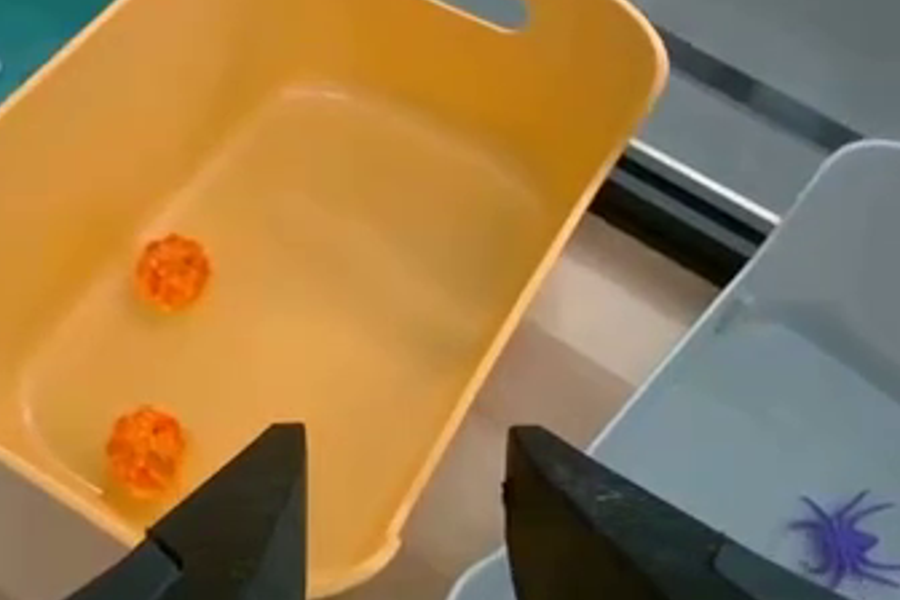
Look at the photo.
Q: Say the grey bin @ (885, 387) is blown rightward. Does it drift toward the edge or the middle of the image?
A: The edge
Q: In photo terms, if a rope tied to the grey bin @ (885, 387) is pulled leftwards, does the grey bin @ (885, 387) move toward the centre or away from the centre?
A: Toward the centre
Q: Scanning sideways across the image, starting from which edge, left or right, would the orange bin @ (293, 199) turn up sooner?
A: Left
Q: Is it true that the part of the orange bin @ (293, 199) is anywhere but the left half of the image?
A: No
